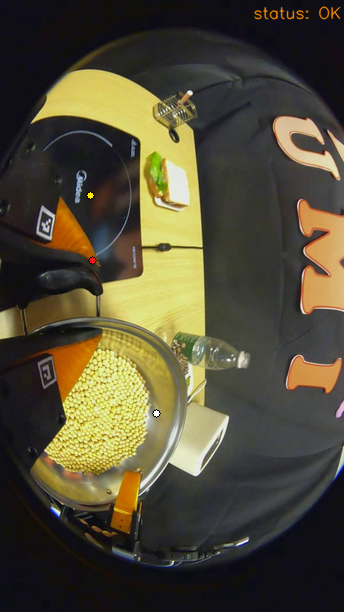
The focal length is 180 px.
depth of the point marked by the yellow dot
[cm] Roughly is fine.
18
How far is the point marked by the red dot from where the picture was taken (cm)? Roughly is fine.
13
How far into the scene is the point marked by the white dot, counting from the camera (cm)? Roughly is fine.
22
